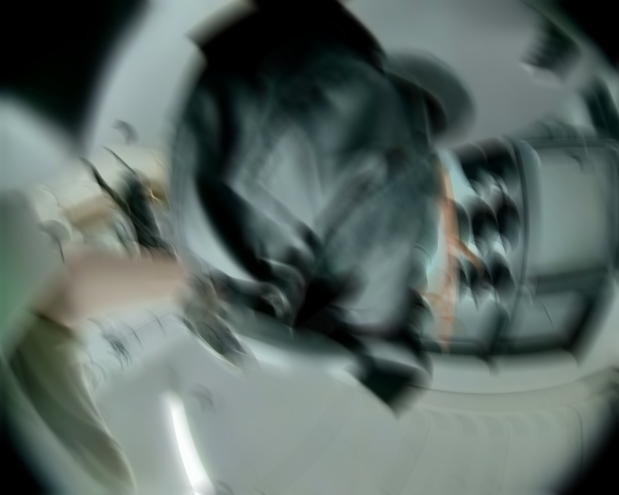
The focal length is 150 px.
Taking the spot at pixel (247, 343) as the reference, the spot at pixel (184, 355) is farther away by 2054 millimeters.
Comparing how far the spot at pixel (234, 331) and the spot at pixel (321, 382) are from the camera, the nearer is the spot at pixel (234, 331).
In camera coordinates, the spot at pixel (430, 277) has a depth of 862 millimeters.
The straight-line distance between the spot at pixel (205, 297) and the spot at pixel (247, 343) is 51 millimeters.
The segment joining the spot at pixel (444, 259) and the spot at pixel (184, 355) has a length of 3915 millimeters.
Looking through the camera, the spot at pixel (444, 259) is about 325 millimeters away.
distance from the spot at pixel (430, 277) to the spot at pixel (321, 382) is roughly 1560 millimeters
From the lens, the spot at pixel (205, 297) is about 102 millimeters away.
